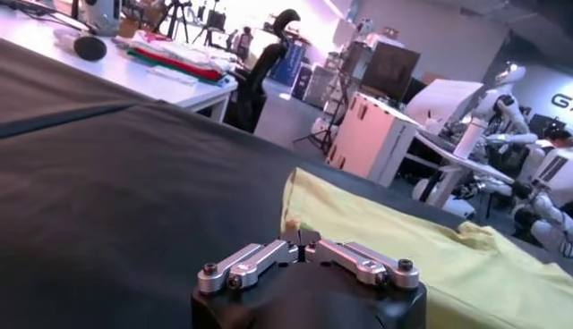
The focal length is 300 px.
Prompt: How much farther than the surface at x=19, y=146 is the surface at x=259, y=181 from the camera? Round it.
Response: around 13 centimetres

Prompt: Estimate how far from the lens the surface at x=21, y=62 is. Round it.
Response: around 53 centimetres

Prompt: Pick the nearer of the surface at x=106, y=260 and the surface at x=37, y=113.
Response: the surface at x=106, y=260

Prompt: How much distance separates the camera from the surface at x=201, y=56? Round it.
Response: around 94 centimetres

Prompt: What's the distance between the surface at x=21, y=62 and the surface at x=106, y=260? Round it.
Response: around 53 centimetres

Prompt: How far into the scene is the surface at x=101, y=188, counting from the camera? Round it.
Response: around 30 centimetres

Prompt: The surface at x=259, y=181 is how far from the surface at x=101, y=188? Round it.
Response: around 20 centimetres

